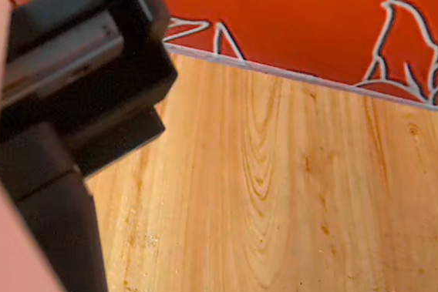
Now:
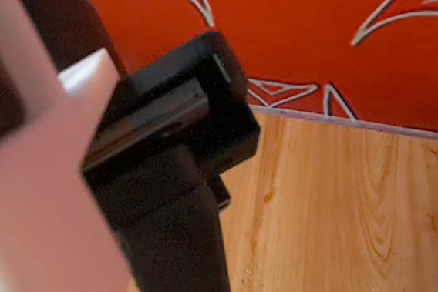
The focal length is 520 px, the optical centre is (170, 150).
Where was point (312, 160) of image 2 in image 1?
[200, 100]
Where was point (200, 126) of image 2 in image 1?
moved
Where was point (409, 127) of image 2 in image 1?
[292, 70]
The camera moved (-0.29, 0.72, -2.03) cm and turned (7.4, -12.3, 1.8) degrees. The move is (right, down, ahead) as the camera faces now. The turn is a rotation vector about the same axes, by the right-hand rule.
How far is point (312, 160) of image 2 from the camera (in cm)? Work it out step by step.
Same point in image 1: (200, 100)
Lens distortion: small
With the camera's turn undone = (200, 100) rotated by (-7.4, 12.3, -1.8) degrees = (314, 164)
Shift in y = 164 - 160 = 4 px, too small to triangulate
Depth by eye ≈ 57.7 cm
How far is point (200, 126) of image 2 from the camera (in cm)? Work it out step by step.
Same point in image 1: it moved, so can't triangulate
Depth by eye ≈ 13.0 cm
